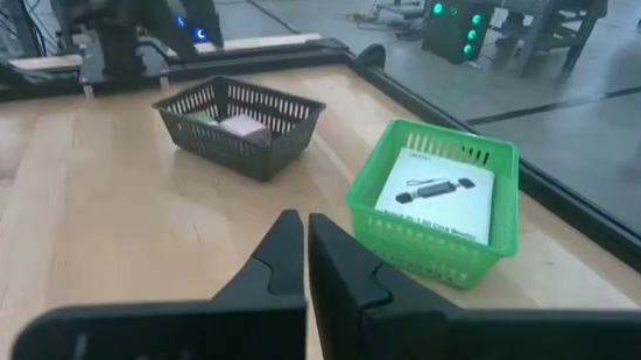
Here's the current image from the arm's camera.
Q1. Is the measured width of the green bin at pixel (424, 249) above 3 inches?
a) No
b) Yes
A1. b

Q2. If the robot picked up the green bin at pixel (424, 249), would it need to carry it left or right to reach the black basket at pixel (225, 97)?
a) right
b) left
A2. b

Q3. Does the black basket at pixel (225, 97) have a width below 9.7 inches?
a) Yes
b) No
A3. a

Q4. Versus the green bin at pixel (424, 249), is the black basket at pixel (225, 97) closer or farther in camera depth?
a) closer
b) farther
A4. b

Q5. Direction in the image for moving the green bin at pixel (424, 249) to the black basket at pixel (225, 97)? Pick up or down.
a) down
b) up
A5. b

